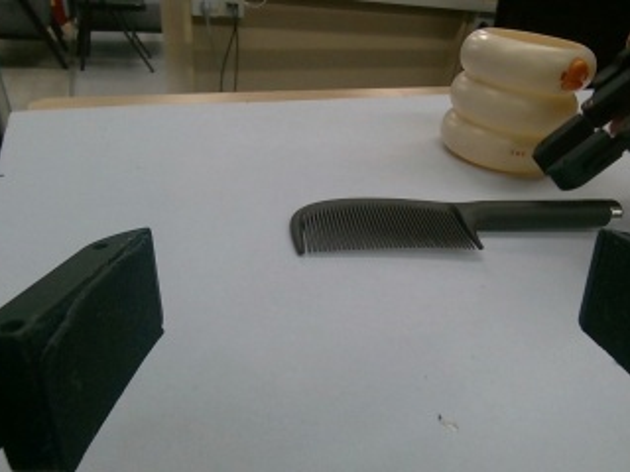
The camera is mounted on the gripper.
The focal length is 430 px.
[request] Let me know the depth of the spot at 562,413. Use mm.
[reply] 168 mm.
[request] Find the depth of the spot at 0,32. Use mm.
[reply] 2774 mm.
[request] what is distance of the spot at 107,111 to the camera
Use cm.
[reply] 39.4 cm.
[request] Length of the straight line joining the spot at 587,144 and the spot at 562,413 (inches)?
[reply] 6.8 in.
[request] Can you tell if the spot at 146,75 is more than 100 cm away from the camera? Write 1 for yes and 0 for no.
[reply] 1
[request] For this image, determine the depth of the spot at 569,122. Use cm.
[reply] 29.3 cm.
